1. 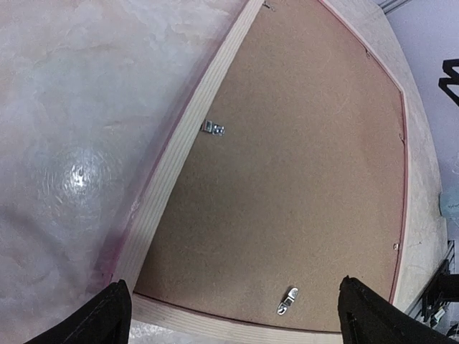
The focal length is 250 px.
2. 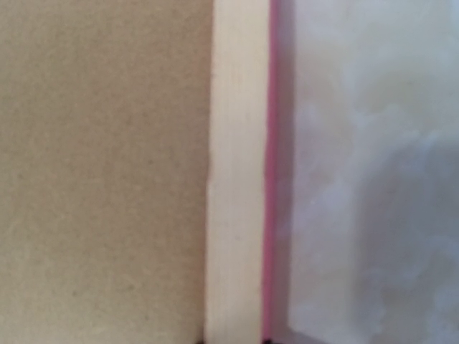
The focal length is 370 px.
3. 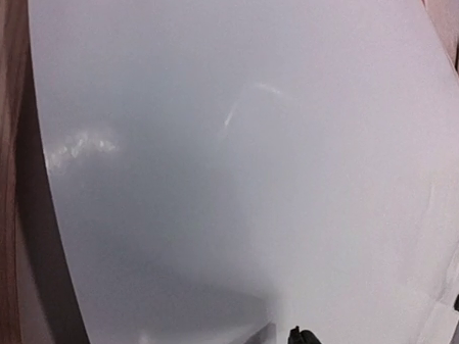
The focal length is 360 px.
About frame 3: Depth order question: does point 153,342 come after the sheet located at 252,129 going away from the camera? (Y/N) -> N
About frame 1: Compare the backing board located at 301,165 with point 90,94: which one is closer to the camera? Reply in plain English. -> Between the backing board located at 301,165 and point 90,94, the one that comes first in depth is point 90,94.
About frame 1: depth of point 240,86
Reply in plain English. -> The camera sees point 240,86 at a depth of 8.0 inches.
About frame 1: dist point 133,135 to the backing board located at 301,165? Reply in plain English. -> The distance separating point 133,135 and the backing board located at 301,165 is roughly 5.6 inches.
